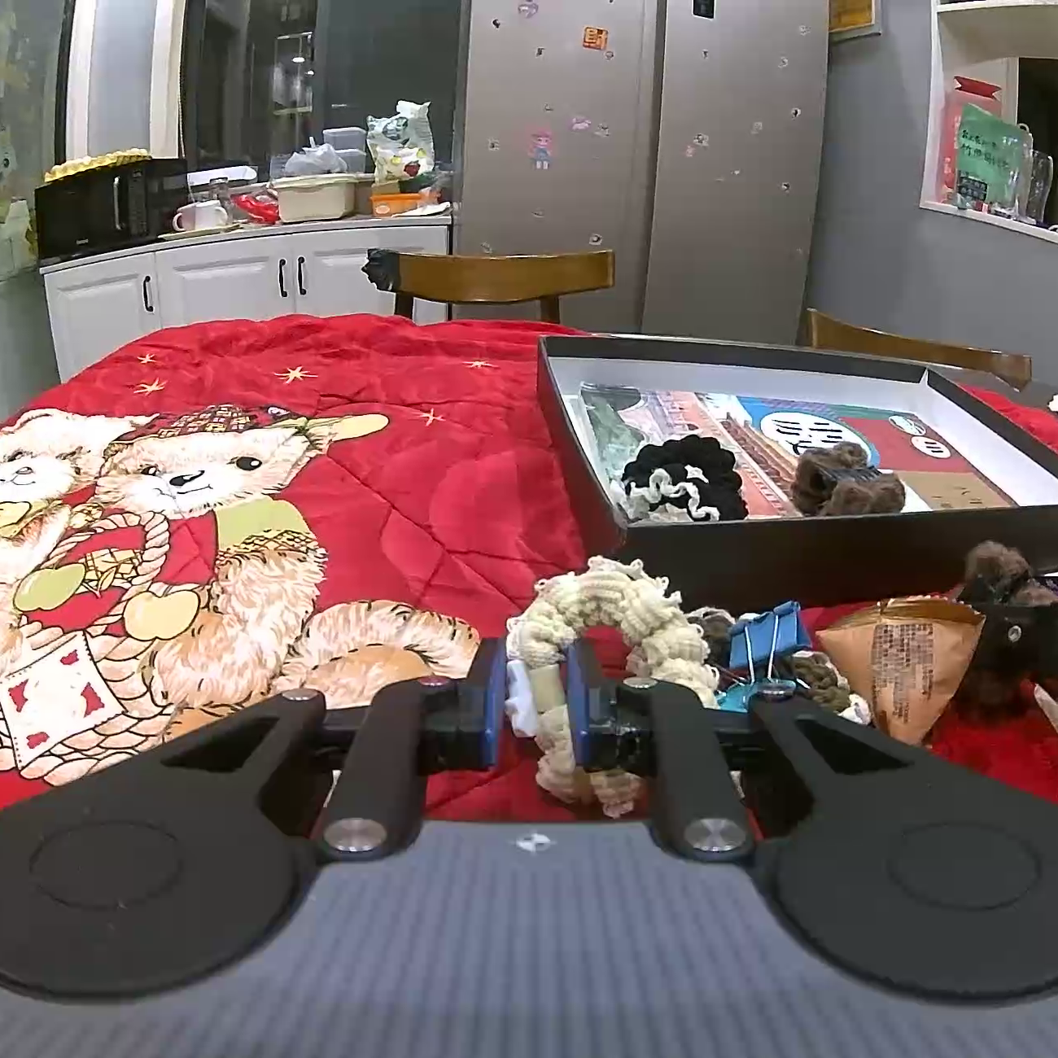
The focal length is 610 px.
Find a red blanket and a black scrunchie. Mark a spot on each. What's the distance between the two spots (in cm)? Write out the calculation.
Red blanket: pixel (385, 456), depth ≈ 32.2 cm
Black scrunchie: pixel (720, 490), depth ≈ 25.2 cm
Difference across the image ≈ 16.1 cm
Depth difference = 32.2 - 25.2 = 7.0 cm
Distance = sqrt(difference across the image^2 + depth difference^2) = sqrt(16.1^2 + 7.0^2) = 17.6 cm
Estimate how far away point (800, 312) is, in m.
1.522
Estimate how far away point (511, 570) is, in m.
0.241
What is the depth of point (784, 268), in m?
1.456
